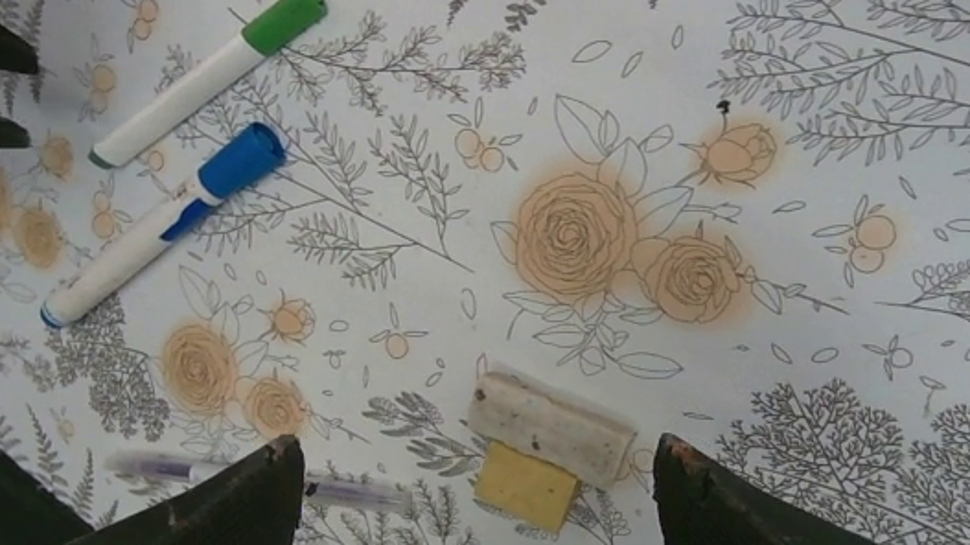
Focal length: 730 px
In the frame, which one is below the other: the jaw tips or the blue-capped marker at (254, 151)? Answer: the jaw tips
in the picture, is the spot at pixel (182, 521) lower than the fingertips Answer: yes
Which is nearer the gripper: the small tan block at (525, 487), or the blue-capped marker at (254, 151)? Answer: small tan block
